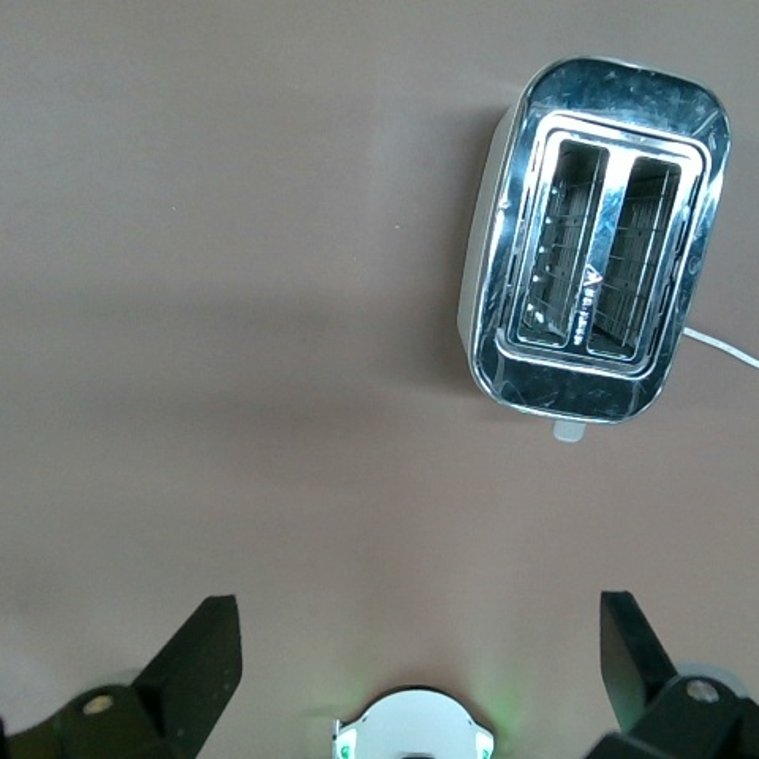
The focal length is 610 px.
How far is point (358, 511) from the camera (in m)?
0.663
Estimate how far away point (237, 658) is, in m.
0.150
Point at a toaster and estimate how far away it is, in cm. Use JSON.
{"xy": [600, 261], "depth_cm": 43.2}
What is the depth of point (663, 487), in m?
0.676
